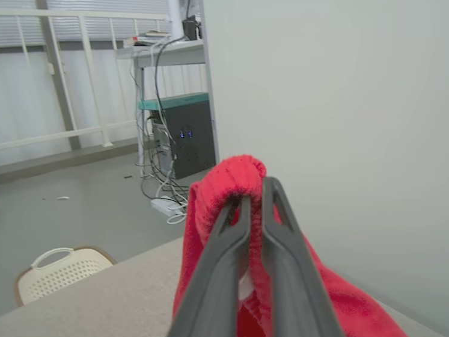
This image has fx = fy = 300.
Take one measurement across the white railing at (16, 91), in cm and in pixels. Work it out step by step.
True size: about 69.6 cm
Edge pixels: (16, 9), (16, 147)
Size in pixels = 147 - 9 = 138 px
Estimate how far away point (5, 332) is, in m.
0.375
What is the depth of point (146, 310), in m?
0.384
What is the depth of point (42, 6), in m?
1.460
